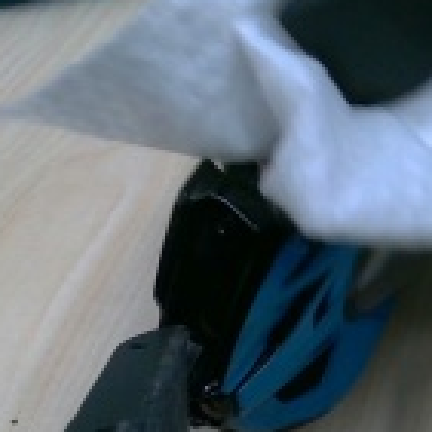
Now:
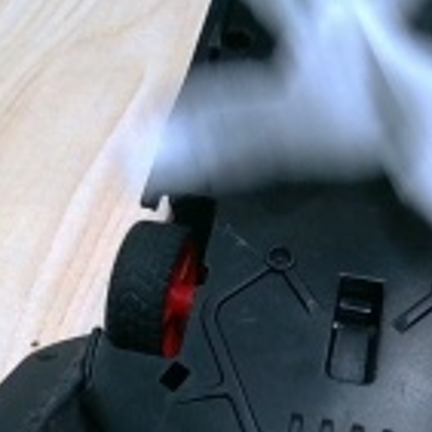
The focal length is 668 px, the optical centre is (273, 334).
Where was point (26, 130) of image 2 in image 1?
[19, 233]
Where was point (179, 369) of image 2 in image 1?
moved
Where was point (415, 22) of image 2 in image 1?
moved
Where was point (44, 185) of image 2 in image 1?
[32, 282]
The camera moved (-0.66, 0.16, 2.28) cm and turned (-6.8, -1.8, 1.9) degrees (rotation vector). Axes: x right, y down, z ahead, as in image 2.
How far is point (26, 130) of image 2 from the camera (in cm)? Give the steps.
In image 1: (19, 233)
Lens distortion: small
Without the rotation = (19, 233) rotated by (6.8, 1.8, -1.9) degrees = (32, 160)
Disparity in y = 160 - 130 = 30 px
Pixels from centre = 160 - 334 = -174 px
Depth = (focal length · move down - pixels from centre · move ahead) / disparity = (668 · 0.16 - (-174) · 2.28) / 30 = (106.88 - (-396.72)) / 30 = 503.6 / 30 = 16.8 cm
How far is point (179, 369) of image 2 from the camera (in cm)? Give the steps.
In image 1: it moved, so can't triangulate
Depth by eye ≈ 8.0 cm
